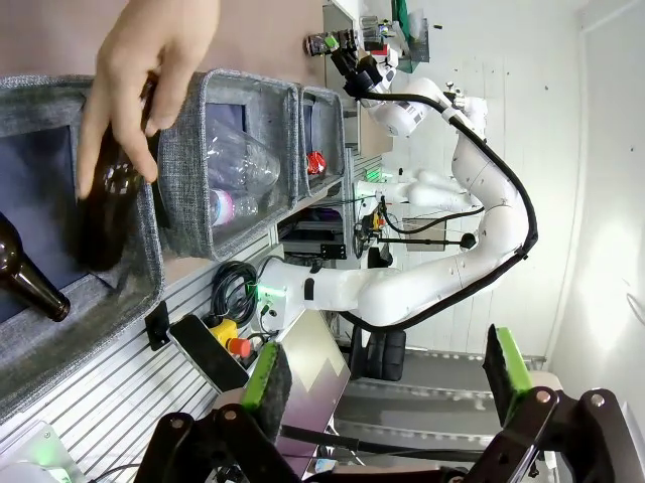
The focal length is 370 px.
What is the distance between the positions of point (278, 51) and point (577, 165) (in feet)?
10.18

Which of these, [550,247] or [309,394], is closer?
[309,394]

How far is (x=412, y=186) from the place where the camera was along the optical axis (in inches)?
76.08

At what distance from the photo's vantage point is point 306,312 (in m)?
1.19

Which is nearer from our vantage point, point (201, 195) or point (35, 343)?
point (35, 343)

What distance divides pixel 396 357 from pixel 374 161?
1.72 meters

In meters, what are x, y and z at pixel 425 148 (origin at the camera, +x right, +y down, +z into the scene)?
(0.929, -0.891, 3.129)

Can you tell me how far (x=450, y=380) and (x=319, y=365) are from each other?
2.77 m

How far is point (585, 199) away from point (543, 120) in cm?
80.4

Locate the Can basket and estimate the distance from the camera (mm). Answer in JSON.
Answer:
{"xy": [326, 107], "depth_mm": 896}

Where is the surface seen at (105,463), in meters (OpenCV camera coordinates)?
(-0.360, 0.358, 0.451)

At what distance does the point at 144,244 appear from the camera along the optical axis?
334 millimetres

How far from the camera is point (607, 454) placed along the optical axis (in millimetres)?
60

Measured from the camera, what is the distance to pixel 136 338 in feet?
1.84

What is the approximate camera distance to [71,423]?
0.40 metres

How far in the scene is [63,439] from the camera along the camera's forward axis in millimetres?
383

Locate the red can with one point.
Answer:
(314, 162)

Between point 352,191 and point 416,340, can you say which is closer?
point 352,191

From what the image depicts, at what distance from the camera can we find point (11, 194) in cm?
23.2
